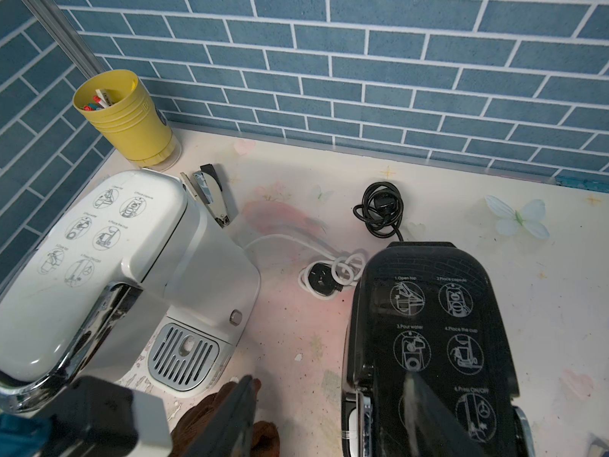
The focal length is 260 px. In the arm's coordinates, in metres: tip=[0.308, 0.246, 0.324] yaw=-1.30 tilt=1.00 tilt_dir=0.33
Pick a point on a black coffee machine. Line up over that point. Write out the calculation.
Black coffee machine: pixel (427, 338)
Spot straight below the gripper: (341, 397)
Offset right in the picture ≈ 0.061 m
Offset up in the picture ≈ 0.028 m
Picture right, in the arm's axes = (cos(yaw), sin(yaw)) = (cos(-1.30), sin(-1.30)) = (0.267, -0.964)
Picture up, in the arm's axes = (-sin(yaw), cos(yaw)) = (0.964, 0.267)
Move = offset right * picture right + offset up * picture up = 0.061 * (0.267, -0.964) + 0.028 * (0.964, 0.267) = (0.043, -0.051) m
Target = tip + move = (0.308, 0.246) + (0.043, -0.051) = (0.351, 0.195) m
Distance to move = sqrt(0.043^2 + (-0.051)^2) = 0.067 m
Lined up already (within 0.02 m)? 0.067 >= 0.02, so no
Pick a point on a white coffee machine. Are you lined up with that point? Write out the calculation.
White coffee machine: pixel (137, 258)
Spot straight below the gripper: (341, 397)
Offset right in the picture ≈ -0.168 m
Offset up in the picture ≈ 0.091 m
Picture right, in the arm's axes = (cos(yaw), sin(yaw)) = (cos(-1.30), sin(-1.30)) = (0.267, -0.964)
Picture up, in the arm's axes = (-sin(yaw), cos(yaw)) = (0.964, 0.267)
Move = offset right * picture right + offset up * picture up = -0.168 * (0.267, -0.964) + 0.091 * (0.964, 0.267) = (0.043, 0.186) m
Target = tip + move = (0.308, 0.246) + (0.043, 0.186) = (0.351, 0.432) m
Distance to move = sqrt(0.043^2 + 0.186^2) = 0.191 m
Lined up (within 0.02 m)? 0.191 >= 0.02, so no
